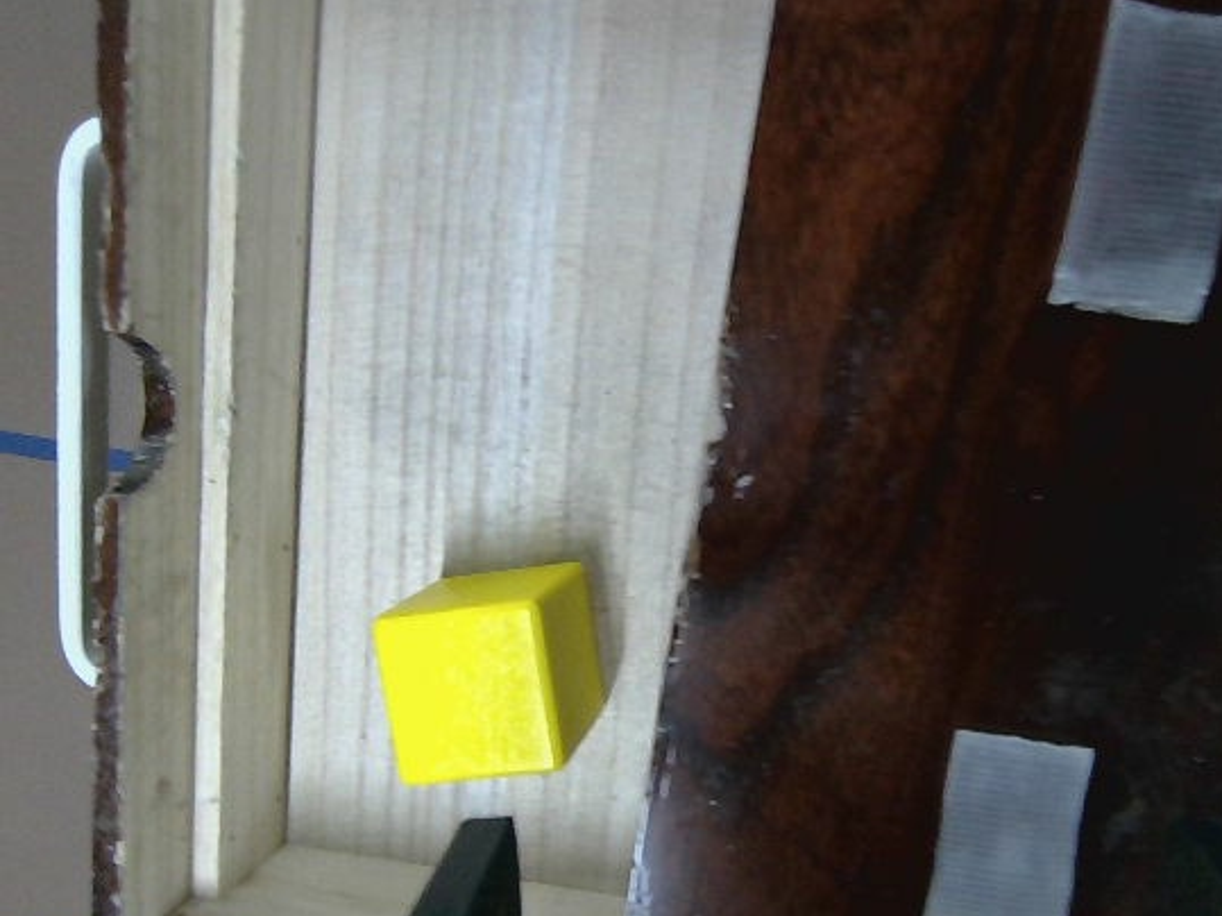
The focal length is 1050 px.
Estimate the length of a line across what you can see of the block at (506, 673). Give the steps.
True size ≈ 6.4 cm
Edge pixels: (384, 691), (597, 660)
Size in the image = √((597 - 384)² + (691 - 660)²) = 215 px
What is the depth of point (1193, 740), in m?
0.203
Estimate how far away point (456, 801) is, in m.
0.349
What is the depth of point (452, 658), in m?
0.283
